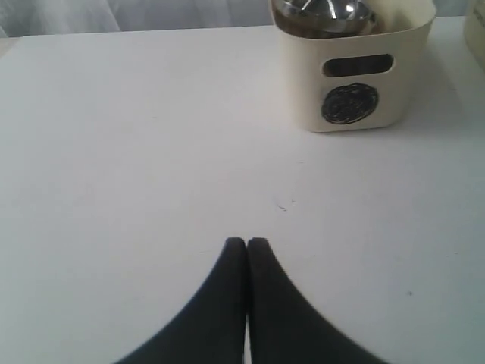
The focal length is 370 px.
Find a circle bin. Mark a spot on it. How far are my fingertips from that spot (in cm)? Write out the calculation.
Where the fingertips would meet: at (246, 264), depth ≈ 12.0 cm
Circle bin: at (349, 83), depth ≈ 43.4 cm
Ahead = object depth − fingertip depth = 43.4 − 12.0 = 31.4 cm
Right of the fingertips ≈ 12.4 cm
Down from the fingertips ≈ -12.7 cm
Total distance = √(ahead² + right² + down²) = √(31.4² + 12.4² + (-12.7)²) = 36.1 cm
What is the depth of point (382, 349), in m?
0.311
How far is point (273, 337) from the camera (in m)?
0.067
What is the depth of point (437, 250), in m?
0.370
